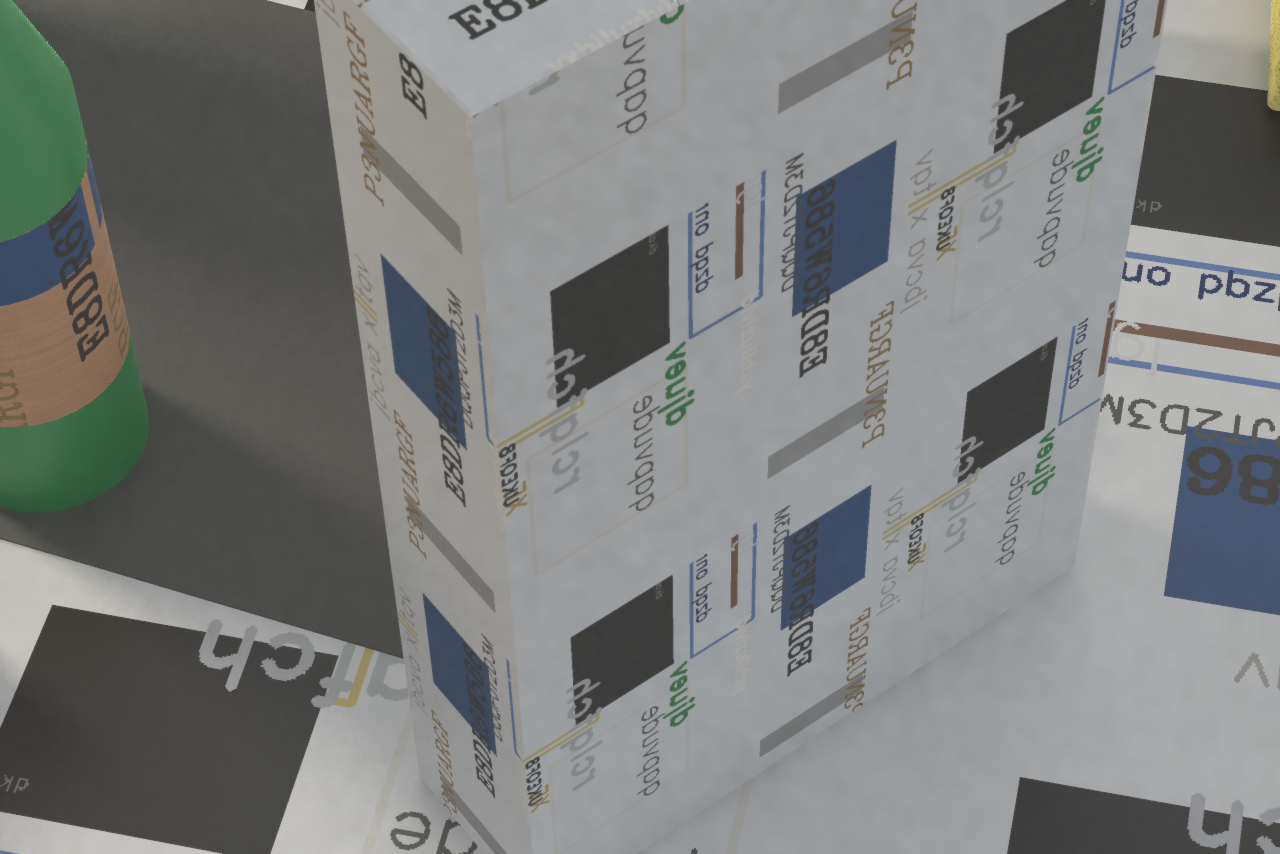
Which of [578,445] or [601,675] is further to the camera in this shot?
[601,675]

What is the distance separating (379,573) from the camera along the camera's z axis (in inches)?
33.79

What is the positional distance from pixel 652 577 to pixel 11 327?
0.693 ft

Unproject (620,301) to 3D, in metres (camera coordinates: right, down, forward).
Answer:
(-0.004, -0.026, 0.625)

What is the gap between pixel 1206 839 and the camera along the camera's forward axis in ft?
2.624

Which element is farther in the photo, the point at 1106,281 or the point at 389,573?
the point at 389,573

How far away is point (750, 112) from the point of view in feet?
2.002

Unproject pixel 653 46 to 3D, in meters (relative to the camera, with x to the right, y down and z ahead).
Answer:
(0.003, -0.073, 0.576)

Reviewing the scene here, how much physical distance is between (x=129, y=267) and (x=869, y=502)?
0.957 ft

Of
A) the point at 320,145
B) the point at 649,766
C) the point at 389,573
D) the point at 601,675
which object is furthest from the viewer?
the point at 320,145

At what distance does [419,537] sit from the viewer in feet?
2.325

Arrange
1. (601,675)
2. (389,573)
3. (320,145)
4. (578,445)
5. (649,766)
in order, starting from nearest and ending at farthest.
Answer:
(578,445)
(601,675)
(649,766)
(389,573)
(320,145)

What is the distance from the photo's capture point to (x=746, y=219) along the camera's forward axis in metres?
0.635

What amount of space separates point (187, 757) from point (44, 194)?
0.160 meters

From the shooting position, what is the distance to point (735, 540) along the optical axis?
2.369ft

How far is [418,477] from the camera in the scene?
27.03 inches

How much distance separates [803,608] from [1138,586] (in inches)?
5.17

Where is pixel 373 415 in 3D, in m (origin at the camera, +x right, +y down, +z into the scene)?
(-0.062, -0.003, 0.692)

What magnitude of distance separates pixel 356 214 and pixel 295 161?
0.335m

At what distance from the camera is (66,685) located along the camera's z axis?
2.745 ft

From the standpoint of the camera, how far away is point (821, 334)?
2.247ft

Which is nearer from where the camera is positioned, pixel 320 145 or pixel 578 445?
pixel 578 445

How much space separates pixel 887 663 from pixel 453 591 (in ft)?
0.529
